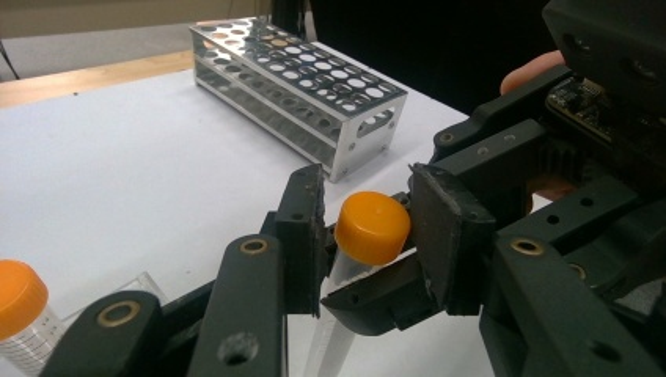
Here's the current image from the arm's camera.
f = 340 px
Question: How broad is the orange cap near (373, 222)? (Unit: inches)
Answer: 0.7 inches

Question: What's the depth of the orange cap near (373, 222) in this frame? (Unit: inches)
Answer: 3.6 inches

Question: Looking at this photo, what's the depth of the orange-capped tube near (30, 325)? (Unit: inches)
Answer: 4.0 inches

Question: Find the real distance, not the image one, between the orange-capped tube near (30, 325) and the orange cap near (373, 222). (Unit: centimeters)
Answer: 10.7 centimeters

